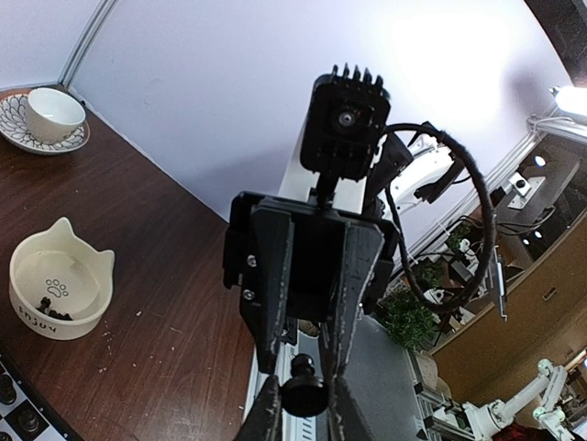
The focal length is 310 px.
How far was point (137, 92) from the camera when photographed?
0.627 meters

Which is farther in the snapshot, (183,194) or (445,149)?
(183,194)

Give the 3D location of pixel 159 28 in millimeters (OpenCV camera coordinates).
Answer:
(-334, -470, 563)

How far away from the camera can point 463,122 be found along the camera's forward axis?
25.13 inches

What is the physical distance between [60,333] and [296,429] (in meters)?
0.339

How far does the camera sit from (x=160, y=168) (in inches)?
25.51

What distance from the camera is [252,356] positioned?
455mm

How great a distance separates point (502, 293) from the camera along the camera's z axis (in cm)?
63.1

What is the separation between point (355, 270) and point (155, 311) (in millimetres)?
343

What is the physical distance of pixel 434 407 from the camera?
2.357 feet

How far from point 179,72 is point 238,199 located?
1.984ft

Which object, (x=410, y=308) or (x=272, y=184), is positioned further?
(x=410, y=308)

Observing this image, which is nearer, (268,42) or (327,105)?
(327,105)

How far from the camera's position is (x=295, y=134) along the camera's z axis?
670mm

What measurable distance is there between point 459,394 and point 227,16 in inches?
118.42

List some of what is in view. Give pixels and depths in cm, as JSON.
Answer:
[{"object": "cream cat-ear bowl", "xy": [57, 289], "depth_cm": 27.4}]

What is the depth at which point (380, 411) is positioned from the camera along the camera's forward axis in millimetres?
554

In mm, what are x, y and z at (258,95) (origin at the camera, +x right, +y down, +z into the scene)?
(-97, -297, 635)
